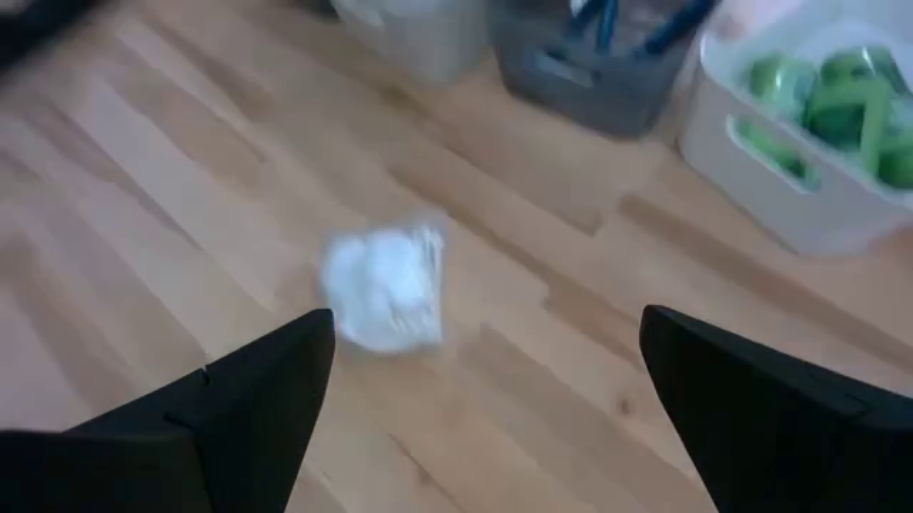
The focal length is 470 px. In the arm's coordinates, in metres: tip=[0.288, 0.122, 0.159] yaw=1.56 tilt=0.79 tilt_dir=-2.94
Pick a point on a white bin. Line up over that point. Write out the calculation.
White bin: pixel (825, 220)
Where the gripper would land: (533, 405)
Gap right in the picture ≈ 0.161 m
Gap up in the picture ≈ 0.089 m
Picture right, in the arm's axes = (cos(yaw), sin(yaw)) = (cos(1.56), sin(1.56)) = (0.011, 1.000)
Picture up, in the arm's axes = (-sin(yaw), cos(yaw)) = (-1.000, 0.011)
Move = gap right · picture right + gap up · picture up = 0.161 · (0.011, 1.000) + 0.089 · (-1.000, 0.011) = (-0.087, 0.162) m
Target = tip + move = (0.288, 0.122) + (-0.087, 0.162) = (0.201, 0.284) m
Length of the move = √((-0.087)² + 0.162²) = 0.184 m
Lined up already (within 0.02 m)? 0.184 ≥ 0.02, so no
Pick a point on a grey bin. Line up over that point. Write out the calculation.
Grey bin: pixel (607, 90)
Where the gripper would land: (533, 405)
Gap right in the picture ≈ 0.059 m
Gap up in the picture ≈ 0.184 m
Picture right, in the arm's axes = (cos(yaw), sin(yaw)) = (cos(1.56), sin(1.56)) = (0.011, 1.000)
Picture up, in the arm's axes = (-sin(yaw), cos(yaw)) = (-1.000, 0.011)
Move = gap right · picture right + gap up · picture up = 0.059 · (0.011, 1.000) + 0.184 · (-1.000, 0.011) = (-0.183, 0.061) m
Target = tip + move = (0.288, 0.122) + (-0.183, 0.061) = (0.105, 0.183) m
Length of the move = √((-0.183)² + 0.061²) = 0.193 m
Lined up already (within 0.02 m)? 0.193 ≥ 0.02, so no
